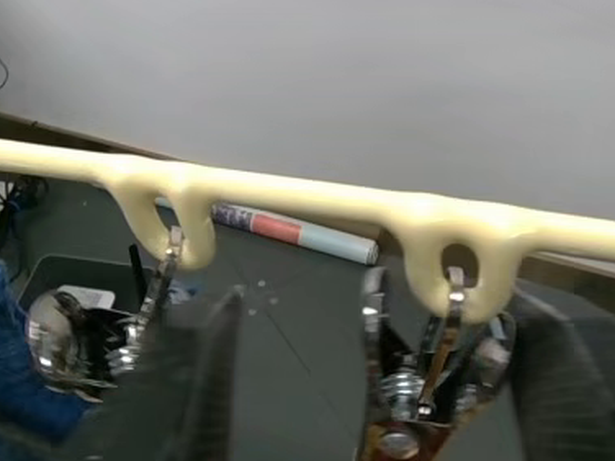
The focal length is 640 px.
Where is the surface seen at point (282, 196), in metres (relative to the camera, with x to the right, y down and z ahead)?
(-0.004, -0.005, 0.096)

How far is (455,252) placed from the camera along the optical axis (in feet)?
0.282

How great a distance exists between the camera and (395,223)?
0.087 meters

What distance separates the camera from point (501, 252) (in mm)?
83

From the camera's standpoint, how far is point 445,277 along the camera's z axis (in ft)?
0.287

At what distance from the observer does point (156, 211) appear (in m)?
0.102

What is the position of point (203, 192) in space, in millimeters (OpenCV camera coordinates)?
(-16, -6, 99)

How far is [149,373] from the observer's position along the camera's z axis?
0.235ft

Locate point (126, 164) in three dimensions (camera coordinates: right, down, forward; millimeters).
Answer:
(-28, -10, 100)

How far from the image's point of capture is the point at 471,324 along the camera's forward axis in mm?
88

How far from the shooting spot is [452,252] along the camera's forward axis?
3.38 inches

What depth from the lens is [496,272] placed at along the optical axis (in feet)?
0.276
